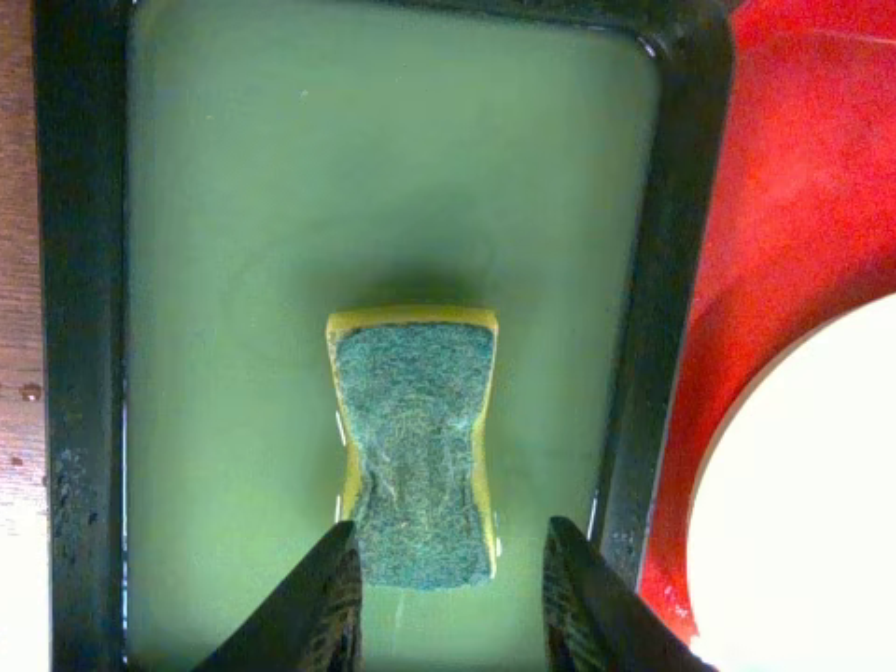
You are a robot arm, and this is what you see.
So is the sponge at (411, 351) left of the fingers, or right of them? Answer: Left!
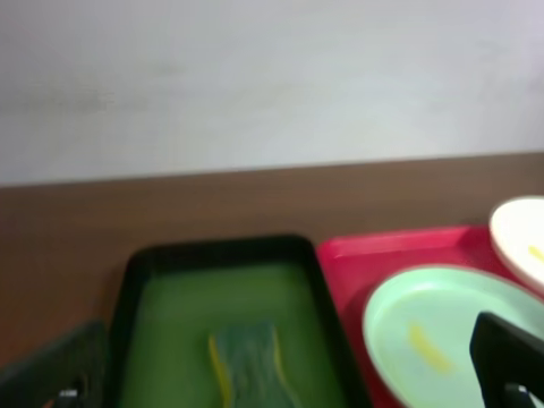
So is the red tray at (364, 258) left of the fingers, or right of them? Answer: Right!
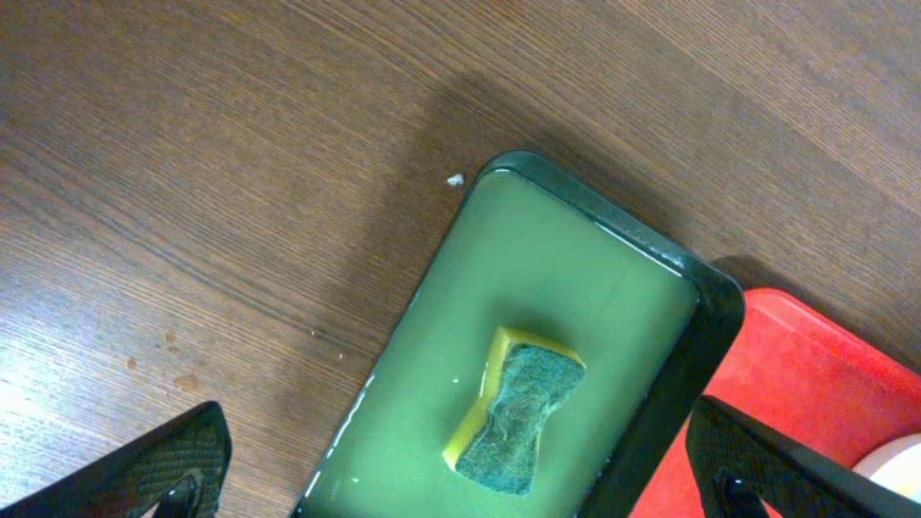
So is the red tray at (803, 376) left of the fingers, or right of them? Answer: Right!
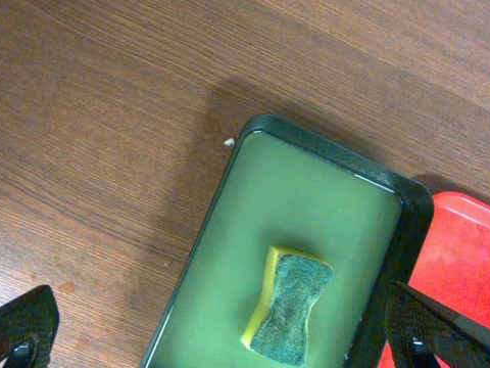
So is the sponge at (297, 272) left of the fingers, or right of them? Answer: Right!
